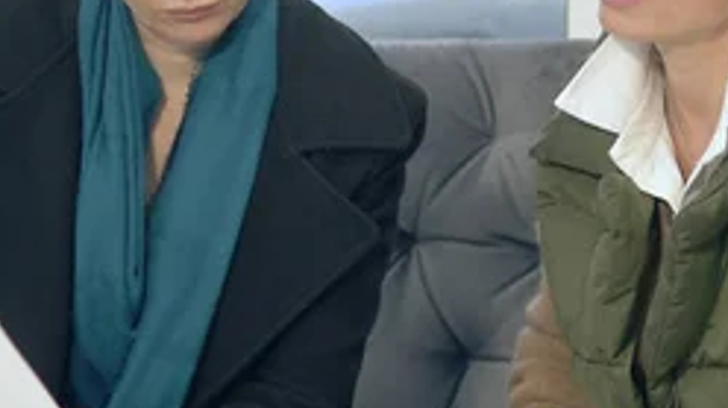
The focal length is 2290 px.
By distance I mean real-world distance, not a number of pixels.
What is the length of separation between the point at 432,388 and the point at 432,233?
0.17m

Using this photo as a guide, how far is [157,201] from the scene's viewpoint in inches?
77.5

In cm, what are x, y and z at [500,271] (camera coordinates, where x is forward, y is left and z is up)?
(250, -15, -7)

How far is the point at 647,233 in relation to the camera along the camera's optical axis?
1827 mm

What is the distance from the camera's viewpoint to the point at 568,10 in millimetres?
2927

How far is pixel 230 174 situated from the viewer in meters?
1.95

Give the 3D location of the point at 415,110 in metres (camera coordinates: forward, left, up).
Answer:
(2.03, -0.05, 0.08)

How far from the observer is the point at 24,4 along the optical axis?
2033mm

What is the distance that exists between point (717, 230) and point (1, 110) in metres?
0.63

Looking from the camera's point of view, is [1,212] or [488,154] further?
[488,154]

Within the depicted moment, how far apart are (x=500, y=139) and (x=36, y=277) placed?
75 cm

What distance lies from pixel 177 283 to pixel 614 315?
1.23ft

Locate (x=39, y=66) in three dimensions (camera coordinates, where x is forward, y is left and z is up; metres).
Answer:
(2.00, 0.28, 0.12)

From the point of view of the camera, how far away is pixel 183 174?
1962mm

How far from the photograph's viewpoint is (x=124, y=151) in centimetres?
195

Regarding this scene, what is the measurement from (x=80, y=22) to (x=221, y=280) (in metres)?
0.26

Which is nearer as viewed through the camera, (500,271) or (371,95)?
(371,95)

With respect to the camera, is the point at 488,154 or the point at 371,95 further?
the point at 488,154

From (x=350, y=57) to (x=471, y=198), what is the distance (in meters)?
0.52

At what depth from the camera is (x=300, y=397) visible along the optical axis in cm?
194

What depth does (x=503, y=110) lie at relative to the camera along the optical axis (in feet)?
8.38
